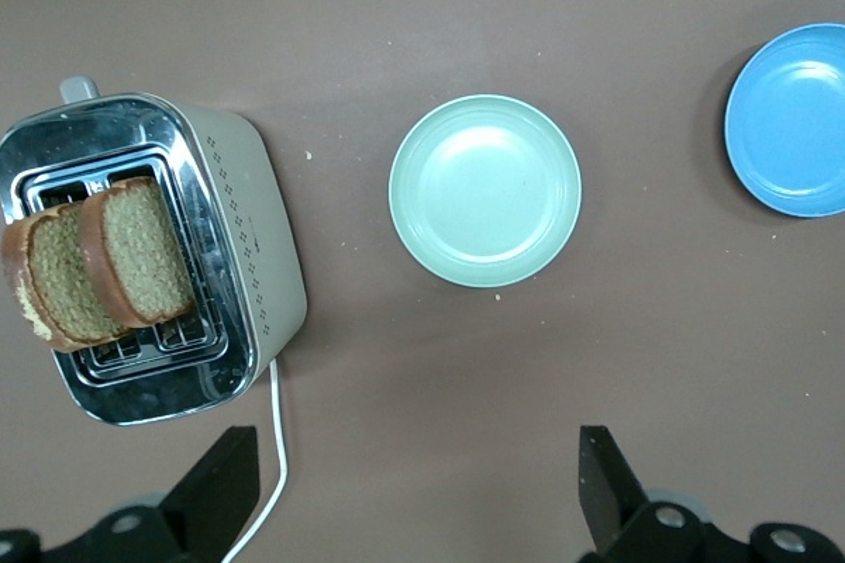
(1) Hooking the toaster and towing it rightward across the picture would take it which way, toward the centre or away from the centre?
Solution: Toward the centre
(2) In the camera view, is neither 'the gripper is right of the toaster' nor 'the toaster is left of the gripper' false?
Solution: Yes
